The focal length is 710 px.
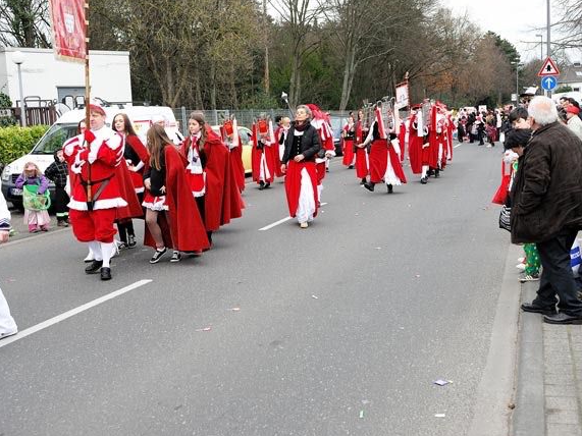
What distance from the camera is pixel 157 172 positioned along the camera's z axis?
337 inches

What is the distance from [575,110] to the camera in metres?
7.72

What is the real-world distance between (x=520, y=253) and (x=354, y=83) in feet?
163

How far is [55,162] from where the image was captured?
11815 mm

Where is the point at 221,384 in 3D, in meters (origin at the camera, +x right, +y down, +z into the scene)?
(-0.46, 1.11, 4.71)

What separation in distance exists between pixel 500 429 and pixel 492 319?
2.19 meters

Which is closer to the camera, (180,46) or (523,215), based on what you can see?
(523,215)

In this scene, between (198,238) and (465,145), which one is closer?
(198,238)

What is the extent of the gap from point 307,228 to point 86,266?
3.69 m

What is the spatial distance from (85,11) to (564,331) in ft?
21.1

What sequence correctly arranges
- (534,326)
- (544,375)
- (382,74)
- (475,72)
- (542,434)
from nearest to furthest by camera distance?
(542,434), (544,375), (534,326), (382,74), (475,72)

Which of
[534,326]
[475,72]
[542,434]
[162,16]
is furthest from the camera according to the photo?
[475,72]

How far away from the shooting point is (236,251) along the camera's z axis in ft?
30.9

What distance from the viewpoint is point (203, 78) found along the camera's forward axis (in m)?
36.5

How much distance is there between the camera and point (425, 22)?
51.7m

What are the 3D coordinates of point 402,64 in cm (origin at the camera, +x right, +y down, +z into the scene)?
(900, -1244, 5733)

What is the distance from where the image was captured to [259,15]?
39.4 meters

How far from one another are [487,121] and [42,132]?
2614 centimetres

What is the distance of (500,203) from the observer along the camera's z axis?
821 cm

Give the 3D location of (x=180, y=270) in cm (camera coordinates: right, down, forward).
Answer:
(-129, 62, 830)

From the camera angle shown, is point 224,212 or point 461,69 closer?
point 224,212

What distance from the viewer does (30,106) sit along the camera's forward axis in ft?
79.1

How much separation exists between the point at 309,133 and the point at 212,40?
1888cm
